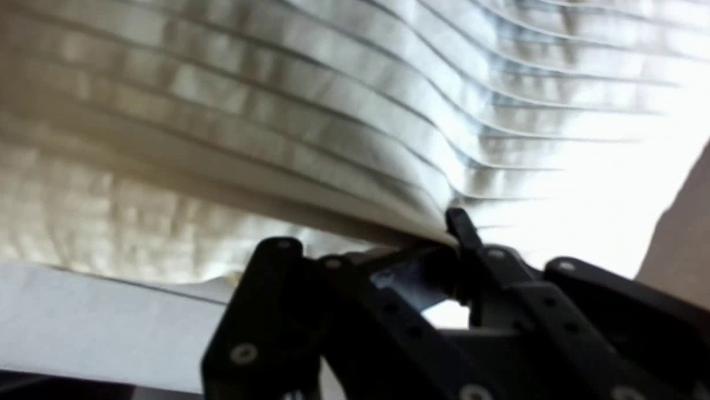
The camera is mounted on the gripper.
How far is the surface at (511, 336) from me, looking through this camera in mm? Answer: 95mm
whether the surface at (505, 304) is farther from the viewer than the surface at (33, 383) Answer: No
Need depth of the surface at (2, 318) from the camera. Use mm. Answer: 454mm
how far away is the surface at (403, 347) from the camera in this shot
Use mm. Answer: 82mm
